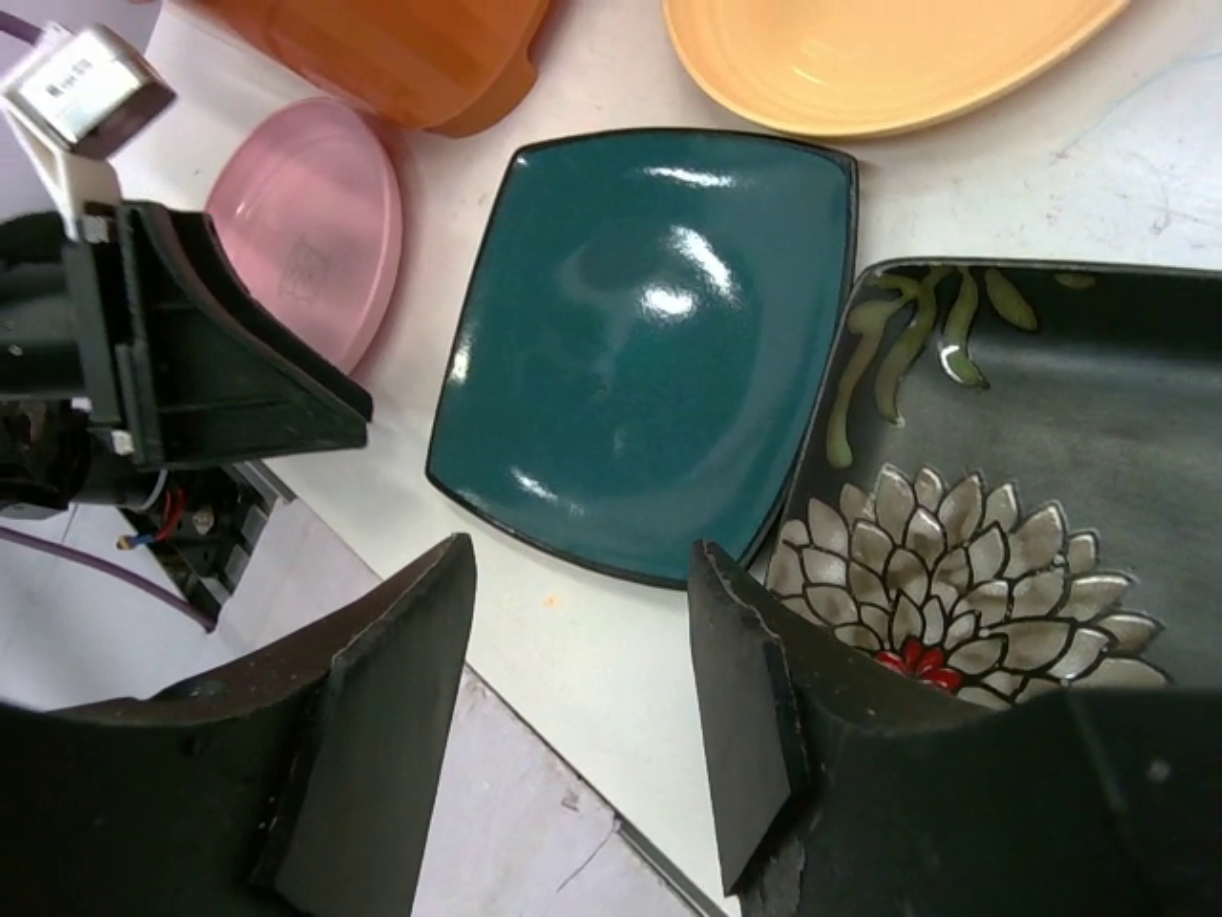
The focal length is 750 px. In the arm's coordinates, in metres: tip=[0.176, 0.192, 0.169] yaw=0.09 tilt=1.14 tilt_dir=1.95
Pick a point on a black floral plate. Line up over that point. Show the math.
Black floral plate: at (993, 514)
Where the gripper would land: (798, 574)
Offset right in the picture ≈ 0.062 m
Offset up in the picture ≈ 0.019 m
Picture right, in the arm's axes = (cos(yaw), sin(yaw)) = (cos(0.09), sin(0.09)) = (0.996, 0.090)
Picture up, in the arm's axes = (-sin(yaw), cos(yaw)) = (-0.090, 0.996)
Move = offset right × picture right + offset up × picture up = 0.062 × (0.996, 0.090) + 0.019 × (-0.090, 0.996) = (0.060, 0.025) m
New position = tip + move = (0.176, 0.192) + (0.060, 0.025) = (0.236, 0.217) m
Distance to move = √(0.060² + 0.025²) = 0.065 m
Lined up before the move (within 0.02 m)? 0.065 ≥ 0.02, so no
